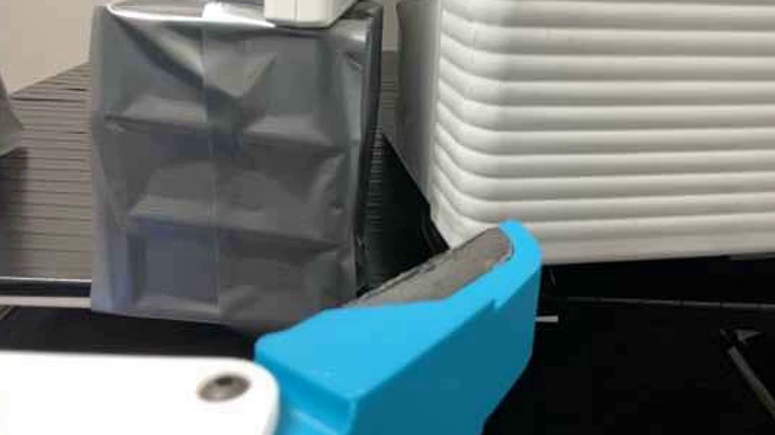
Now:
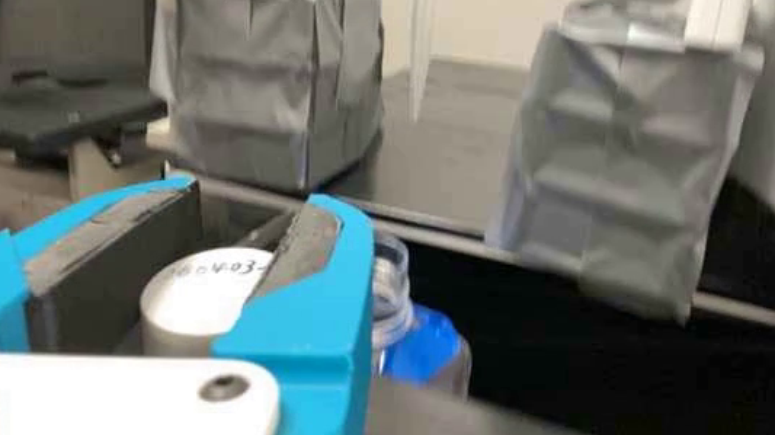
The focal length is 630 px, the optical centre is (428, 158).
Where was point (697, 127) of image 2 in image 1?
[313, 124]
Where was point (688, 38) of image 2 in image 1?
[269, 15]
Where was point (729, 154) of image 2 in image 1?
[355, 154]
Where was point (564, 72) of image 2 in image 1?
[136, 69]
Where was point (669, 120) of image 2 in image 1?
[278, 118]
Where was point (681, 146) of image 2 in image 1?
[299, 149]
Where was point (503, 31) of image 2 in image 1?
hidden
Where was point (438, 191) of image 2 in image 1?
[65, 232]
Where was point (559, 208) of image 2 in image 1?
[175, 246]
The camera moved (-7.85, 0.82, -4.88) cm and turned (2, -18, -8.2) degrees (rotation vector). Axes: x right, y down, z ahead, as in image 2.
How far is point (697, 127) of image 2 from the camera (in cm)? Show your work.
Same point in image 1: (313, 124)
Lens distortion: small
With the camera's turn undone = (313, 124) rotated by (-2, 18, 8.2) degrees = (516, 145)
Shift in x = 516 - 697 = -181 px
Pixels from centre = 516 - 428 = 88 px
Depth = (focal length * move right - pixels from centre * move ahead) / shift = (630 * (-7.85) - 88 * (-4.88)) / (-181) = (-4945.5 - (-429.44)) / (-181) = -4516.06 / (-181) = 25.0 cm
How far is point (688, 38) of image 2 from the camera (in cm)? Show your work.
Same point in image 1: (269, 15)
Lens distortion: small
With the camera's turn undone = (269, 15) rotated by (-2, 18, 8.2) degrees = (490, 35)
Shift in x = 490 - 688 = -198 px
Pixels from centre = 490 - 428 = 62 px
Depth = (focal length * move right - pixels from centre * move ahead) / shift = (630 * (-7.85) - 62 * (-4.88)) / (-198) = (-4945.5 - (-302.56)) / (-198) = -4642.94 / (-198) = 23.4 cm
